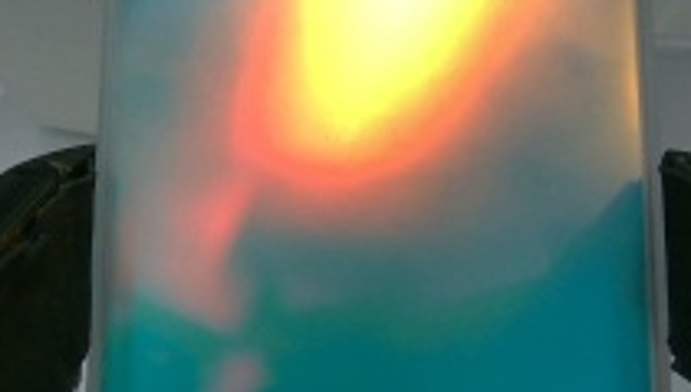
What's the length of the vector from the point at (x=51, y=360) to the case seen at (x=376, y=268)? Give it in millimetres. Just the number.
36

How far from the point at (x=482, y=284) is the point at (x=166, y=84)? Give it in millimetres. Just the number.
43

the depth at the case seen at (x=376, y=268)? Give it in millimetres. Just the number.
80

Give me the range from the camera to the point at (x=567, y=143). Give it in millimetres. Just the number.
84

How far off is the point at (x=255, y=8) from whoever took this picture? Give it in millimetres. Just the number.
84

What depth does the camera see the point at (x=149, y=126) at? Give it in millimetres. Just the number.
82

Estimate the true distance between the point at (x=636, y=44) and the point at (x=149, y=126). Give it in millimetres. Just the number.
59

